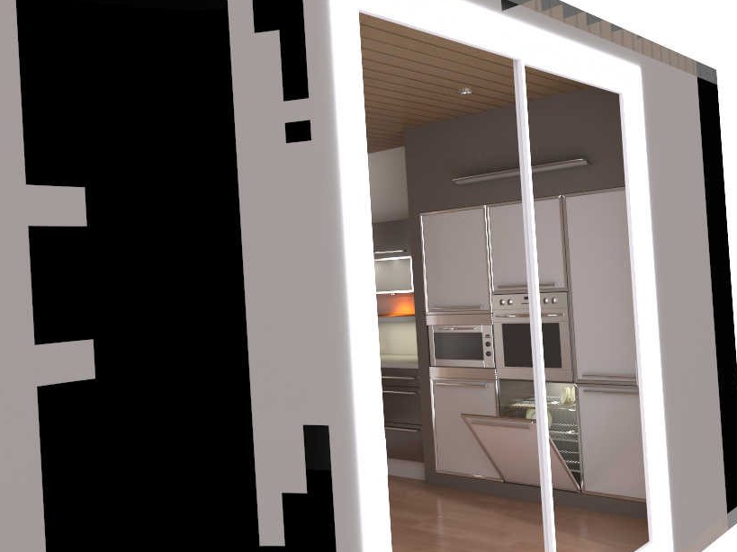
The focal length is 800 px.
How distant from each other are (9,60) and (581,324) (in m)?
4.05

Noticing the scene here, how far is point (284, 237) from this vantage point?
7.70 feet

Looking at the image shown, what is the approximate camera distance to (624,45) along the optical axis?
4135mm

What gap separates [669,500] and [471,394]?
1.76 m

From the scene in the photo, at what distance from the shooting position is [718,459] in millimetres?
4802

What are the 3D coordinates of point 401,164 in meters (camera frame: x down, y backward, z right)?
(-0.97, -6.86, 0.29)

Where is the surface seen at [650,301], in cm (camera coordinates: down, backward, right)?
(14, -425, 151)

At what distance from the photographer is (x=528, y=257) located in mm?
3453

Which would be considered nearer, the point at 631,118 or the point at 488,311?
the point at 631,118

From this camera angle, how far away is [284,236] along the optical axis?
92.3 inches

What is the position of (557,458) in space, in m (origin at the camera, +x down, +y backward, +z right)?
(1.16, -5.03, 1.19)

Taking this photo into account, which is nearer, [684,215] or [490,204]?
[684,215]

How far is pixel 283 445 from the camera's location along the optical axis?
2.31 meters

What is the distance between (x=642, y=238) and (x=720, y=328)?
1.14 m

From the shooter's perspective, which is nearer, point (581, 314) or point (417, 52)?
point (417, 52)

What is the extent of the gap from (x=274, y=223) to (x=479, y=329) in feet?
11.6

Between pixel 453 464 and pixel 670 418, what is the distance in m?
1.96

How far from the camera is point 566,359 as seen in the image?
5.19m

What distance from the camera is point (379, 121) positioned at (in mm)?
5717

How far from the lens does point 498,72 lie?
450cm

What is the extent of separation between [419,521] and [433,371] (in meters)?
1.20

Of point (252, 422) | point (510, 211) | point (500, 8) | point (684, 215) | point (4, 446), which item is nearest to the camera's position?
point (4, 446)

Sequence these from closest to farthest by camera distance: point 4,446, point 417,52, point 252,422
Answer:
point 4,446 < point 252,422 < point 417,52
